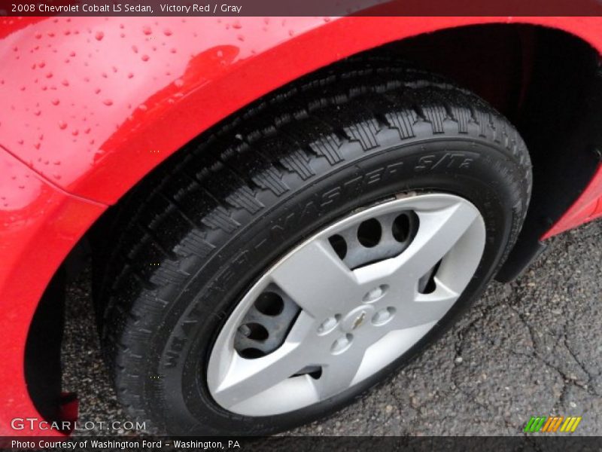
1. What is the direct line distance between the black tire @ [283, 207] and the wheel cover @ [347, 304]?
0.224 m.
2. What length does the black tire @ [283, 207] have?
0.522 m.
3. Whats the length of the wheel cover @ [347, 304]
0.424 m.
